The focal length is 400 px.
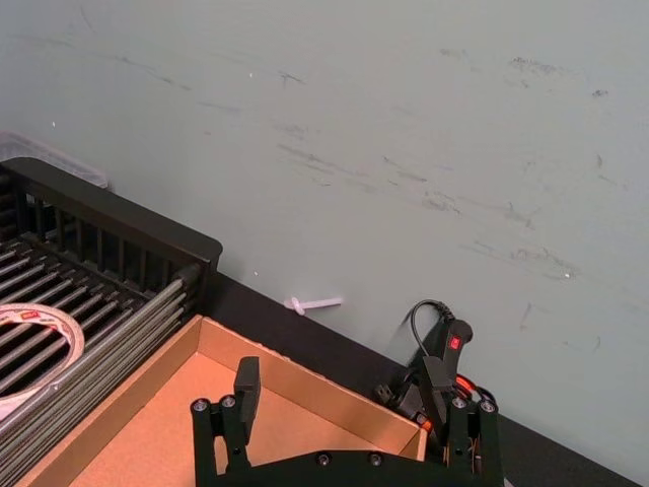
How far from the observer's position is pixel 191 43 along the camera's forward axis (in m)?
0.362

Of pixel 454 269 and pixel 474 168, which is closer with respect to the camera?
pixel 474 168

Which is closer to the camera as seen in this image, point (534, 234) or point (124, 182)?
point (534, 234)

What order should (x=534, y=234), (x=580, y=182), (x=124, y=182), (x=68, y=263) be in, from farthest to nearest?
(x=124, y=182)
(x=68, y=263)
(x=534, y=234)
(x=580, y=182)

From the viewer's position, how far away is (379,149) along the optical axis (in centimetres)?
33.6

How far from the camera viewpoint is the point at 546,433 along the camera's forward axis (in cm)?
38.4

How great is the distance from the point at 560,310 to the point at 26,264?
0.472 meters

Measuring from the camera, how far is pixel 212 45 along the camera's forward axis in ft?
1.167

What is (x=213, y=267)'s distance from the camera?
326 mm

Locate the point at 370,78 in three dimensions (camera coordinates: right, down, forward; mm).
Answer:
(35, -136, 317)

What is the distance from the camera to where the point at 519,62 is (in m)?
0.276

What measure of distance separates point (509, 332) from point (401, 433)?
138mm

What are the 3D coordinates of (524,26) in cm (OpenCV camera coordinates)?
(13.4, -15.1, 26.7)

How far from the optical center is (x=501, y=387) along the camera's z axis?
1.255ft

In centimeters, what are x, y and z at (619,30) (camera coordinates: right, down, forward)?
(18.5, -13.8, 25.1)

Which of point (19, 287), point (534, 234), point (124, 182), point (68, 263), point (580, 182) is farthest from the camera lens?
point (124, 182)

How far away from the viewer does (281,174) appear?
0.380 m

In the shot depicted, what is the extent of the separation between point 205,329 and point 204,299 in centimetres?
2.5

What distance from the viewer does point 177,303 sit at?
0.308 m

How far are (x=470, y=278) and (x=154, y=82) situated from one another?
0.356m

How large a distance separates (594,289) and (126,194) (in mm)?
484

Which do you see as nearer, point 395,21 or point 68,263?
point 395,21

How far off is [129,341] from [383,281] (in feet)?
0.738
